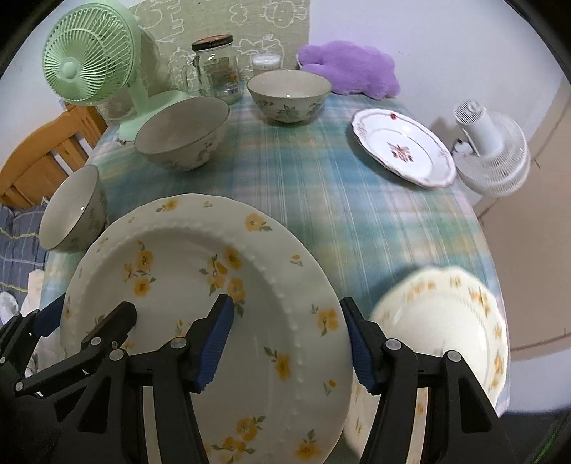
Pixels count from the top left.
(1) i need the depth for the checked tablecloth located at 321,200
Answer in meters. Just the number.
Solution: 0.245
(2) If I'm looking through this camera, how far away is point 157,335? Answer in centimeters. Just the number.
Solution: 11.7
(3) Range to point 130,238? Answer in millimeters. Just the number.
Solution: 122
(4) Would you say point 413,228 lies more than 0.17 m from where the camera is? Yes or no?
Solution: yes
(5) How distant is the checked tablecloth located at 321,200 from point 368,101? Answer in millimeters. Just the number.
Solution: 301
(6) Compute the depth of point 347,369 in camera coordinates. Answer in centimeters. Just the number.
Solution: 8.2
